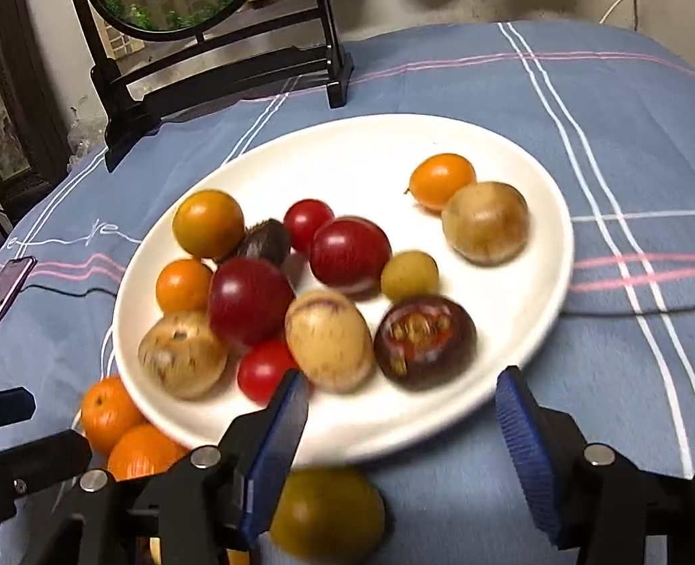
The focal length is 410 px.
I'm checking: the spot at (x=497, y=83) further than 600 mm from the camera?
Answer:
Nope.
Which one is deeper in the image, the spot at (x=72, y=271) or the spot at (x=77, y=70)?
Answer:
The spot at (x=77, y=70).
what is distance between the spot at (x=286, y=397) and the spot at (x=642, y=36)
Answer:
Around 659 mm.
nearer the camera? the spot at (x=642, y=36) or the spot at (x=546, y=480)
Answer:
The spot at (x=546, y=480).
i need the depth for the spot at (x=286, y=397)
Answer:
Around 105 mm.
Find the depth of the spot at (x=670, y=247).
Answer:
Around 170 mm.
